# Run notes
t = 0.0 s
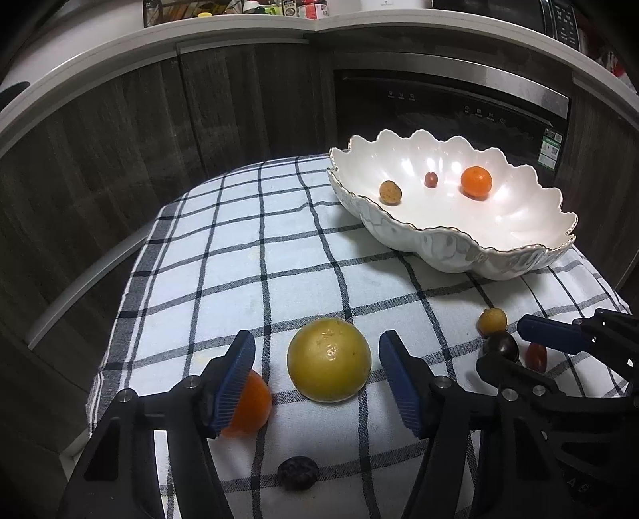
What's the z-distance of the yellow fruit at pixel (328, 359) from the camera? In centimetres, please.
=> 11.4
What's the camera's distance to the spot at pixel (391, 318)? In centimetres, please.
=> 17.3
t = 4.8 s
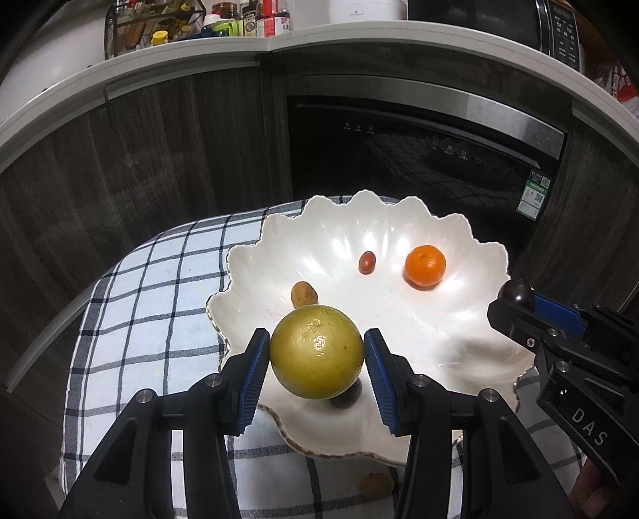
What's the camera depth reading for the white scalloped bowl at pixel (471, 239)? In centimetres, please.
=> 23.6
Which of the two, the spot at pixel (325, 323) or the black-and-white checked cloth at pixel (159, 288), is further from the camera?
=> black-and-white checked cloth at pixel (159, 288)
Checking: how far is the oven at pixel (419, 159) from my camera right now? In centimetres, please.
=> 40.2
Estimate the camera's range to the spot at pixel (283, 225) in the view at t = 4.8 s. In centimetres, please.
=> 26.6
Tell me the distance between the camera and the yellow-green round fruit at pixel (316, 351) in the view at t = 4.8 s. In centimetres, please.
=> 9.9
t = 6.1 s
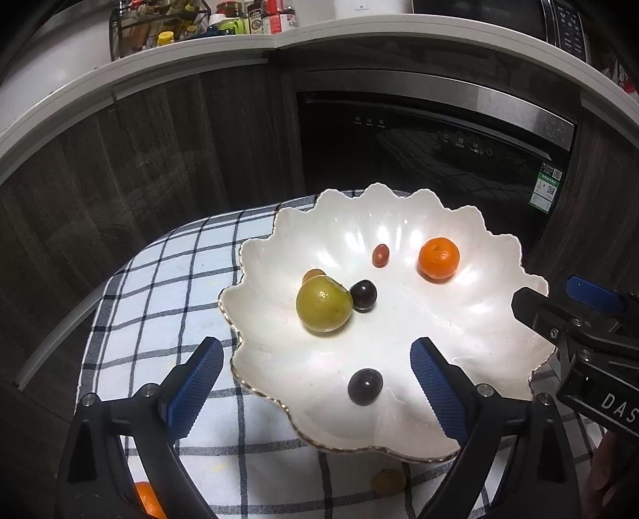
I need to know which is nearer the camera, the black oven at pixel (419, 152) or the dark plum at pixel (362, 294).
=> dark plum
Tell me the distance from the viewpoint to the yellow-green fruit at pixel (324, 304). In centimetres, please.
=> 19.2
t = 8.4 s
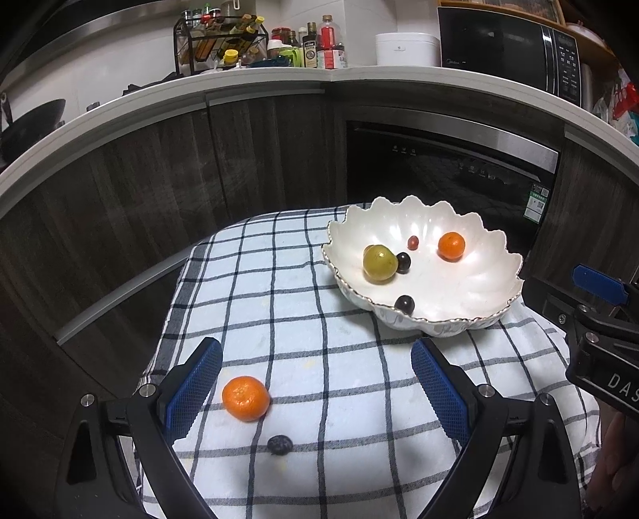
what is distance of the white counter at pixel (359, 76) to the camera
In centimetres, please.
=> 48.5
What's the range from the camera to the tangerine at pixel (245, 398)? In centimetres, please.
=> 19.1
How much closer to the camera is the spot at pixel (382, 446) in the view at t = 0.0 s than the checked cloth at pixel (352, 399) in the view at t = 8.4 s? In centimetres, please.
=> 10.8
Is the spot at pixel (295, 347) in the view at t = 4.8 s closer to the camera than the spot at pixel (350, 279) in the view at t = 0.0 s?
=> Yes.
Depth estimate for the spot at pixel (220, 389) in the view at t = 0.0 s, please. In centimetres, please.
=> 6.9
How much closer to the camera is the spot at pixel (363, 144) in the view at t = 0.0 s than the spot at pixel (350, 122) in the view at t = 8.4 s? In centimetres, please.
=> 33.9
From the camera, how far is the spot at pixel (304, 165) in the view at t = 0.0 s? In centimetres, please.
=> 38.6
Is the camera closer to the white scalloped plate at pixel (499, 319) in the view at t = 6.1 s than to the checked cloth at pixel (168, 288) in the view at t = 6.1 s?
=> Yes.
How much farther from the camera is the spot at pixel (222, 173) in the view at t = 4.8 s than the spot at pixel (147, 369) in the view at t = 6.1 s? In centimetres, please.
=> 31.8
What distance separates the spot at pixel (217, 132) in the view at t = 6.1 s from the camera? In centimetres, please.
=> 43.6
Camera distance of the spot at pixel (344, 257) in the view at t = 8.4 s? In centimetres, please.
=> 34.9
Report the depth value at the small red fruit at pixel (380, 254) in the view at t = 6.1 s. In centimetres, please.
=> 26.6
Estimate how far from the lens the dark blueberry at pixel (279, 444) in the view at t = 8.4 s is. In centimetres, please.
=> 17.1
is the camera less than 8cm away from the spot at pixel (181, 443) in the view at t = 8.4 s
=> No.
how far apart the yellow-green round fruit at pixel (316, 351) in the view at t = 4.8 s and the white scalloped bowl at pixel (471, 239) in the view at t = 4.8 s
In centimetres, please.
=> 23.5
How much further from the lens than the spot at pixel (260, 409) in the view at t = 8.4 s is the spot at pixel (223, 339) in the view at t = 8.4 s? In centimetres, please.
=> 8.5
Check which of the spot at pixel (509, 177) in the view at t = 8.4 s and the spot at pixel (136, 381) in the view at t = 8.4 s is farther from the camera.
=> spot at pixel (136, 381) in the view at t = 8.4 s
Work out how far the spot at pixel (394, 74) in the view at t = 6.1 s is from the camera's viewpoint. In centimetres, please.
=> 32.0
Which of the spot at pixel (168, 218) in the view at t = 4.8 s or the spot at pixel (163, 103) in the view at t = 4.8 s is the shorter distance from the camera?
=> spot at pixel (163, 103) in the view at t = 4.8 s
